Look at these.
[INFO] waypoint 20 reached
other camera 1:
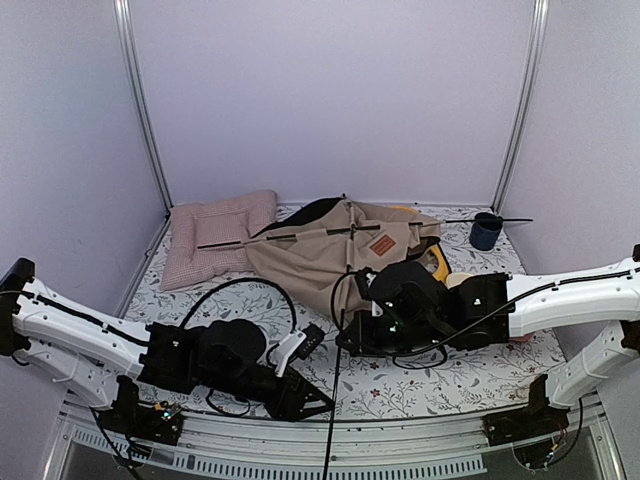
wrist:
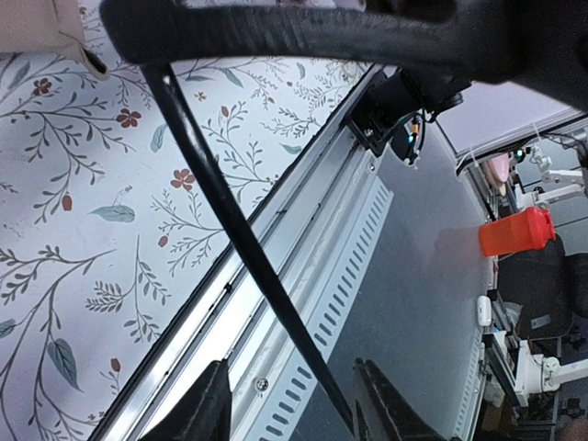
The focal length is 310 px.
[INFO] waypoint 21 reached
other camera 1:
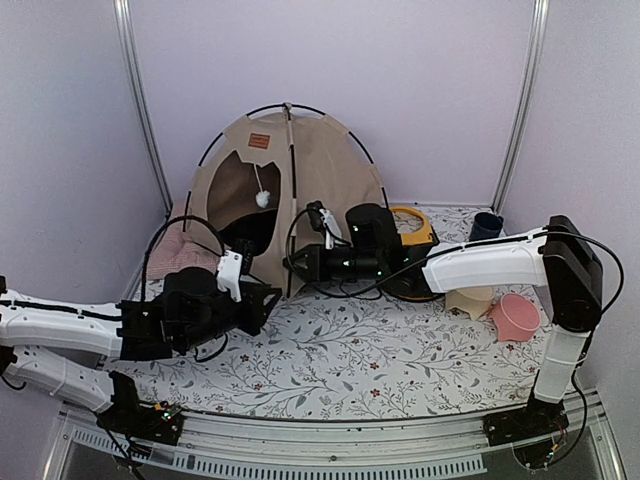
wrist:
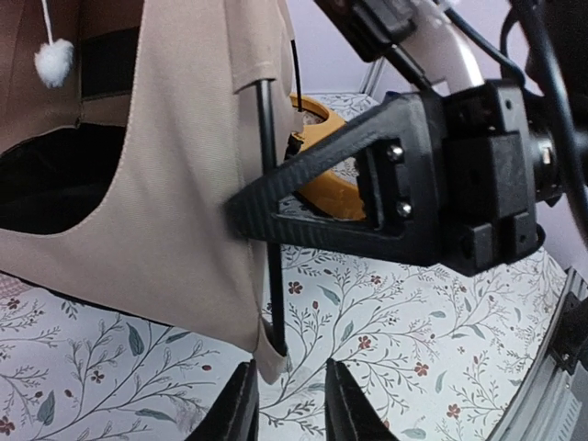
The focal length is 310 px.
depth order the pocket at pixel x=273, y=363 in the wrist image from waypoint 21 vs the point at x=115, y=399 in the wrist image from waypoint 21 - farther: point at x=115, y=399 in the wrist image from waypoint 21
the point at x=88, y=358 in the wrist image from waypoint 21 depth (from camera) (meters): 0.222
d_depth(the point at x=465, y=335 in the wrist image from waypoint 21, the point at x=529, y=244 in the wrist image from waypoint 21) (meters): 0.246
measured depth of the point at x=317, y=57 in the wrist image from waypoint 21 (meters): 0.685
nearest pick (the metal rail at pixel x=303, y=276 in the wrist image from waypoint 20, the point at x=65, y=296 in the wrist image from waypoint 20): point at x=65, y=296 in the wrist image from waypoint 20
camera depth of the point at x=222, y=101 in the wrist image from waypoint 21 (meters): 0.112
